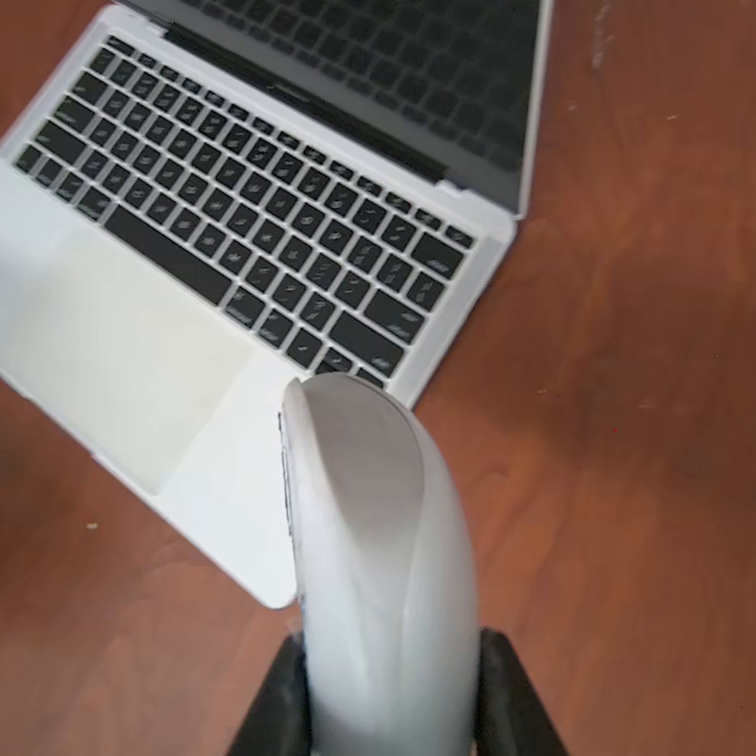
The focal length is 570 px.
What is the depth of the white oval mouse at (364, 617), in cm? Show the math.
True size ≈ 2.5 cm
Endpoints: (303, 624), (477, 607)
Apparent size = √((477 − 303)² + (624 − 607)²) = 175 px
Depth = focal length × true size / apparent size = 570 × 2.5 / 175 = 8.1 cm
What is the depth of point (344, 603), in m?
0.077
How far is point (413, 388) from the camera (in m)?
0.284
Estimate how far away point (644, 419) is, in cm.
27.1
